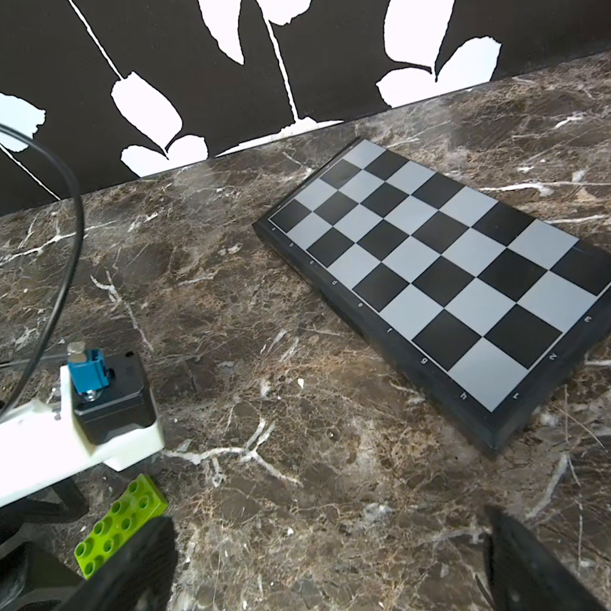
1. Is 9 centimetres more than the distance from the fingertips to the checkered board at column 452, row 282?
No.
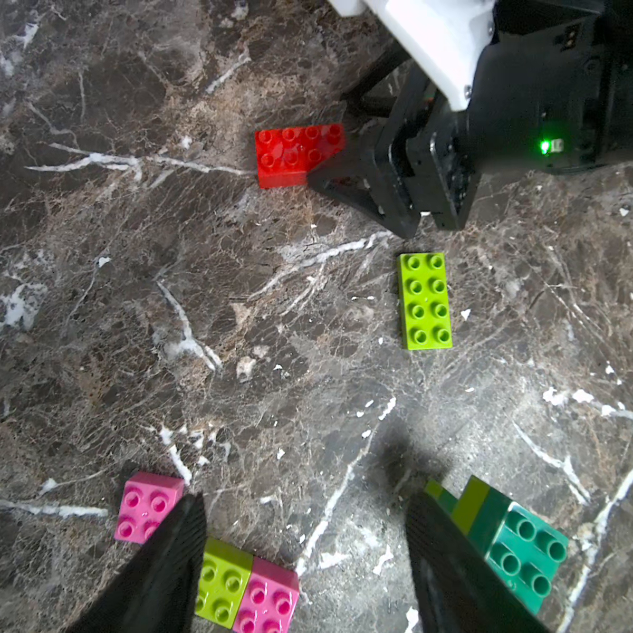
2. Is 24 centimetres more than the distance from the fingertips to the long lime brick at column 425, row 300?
Yes.
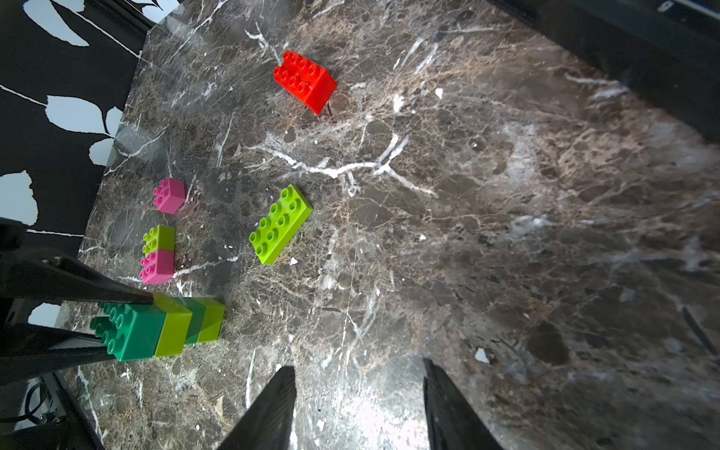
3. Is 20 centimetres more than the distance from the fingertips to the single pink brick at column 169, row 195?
No.
